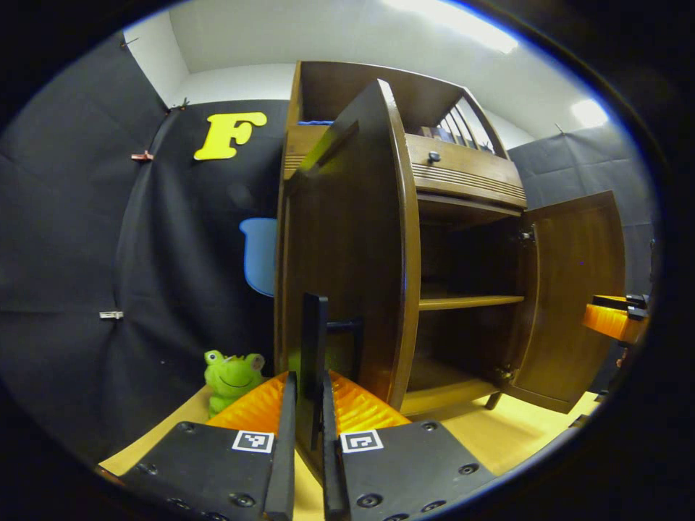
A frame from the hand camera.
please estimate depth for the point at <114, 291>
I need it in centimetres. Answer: Roughly 47.9 cm.
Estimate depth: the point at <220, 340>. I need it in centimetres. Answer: I'd estimate 70.5 cm.
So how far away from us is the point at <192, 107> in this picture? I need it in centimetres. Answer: The depth is 72.3 cm.
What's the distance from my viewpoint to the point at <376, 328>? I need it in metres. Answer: Close to 0.138 m.
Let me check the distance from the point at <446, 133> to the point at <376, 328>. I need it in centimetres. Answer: 95.0 cm
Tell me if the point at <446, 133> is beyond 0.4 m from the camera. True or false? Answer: True.
